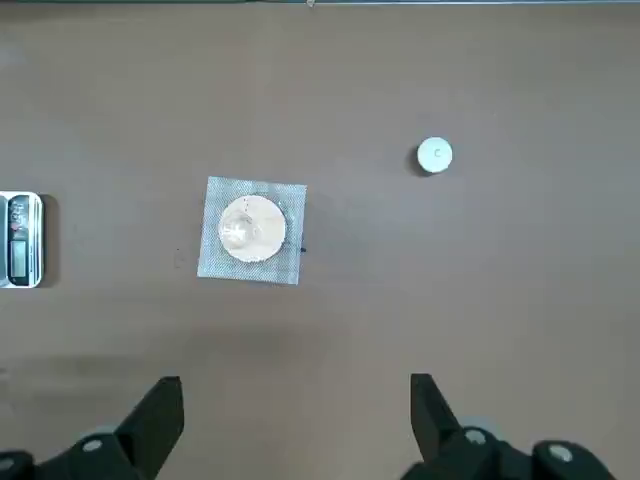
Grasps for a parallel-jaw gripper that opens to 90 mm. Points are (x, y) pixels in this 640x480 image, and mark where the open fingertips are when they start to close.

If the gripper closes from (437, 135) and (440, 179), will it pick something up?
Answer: Yes

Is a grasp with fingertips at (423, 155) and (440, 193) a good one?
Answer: No

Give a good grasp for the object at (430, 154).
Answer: [[416, 140], [443, 176]]

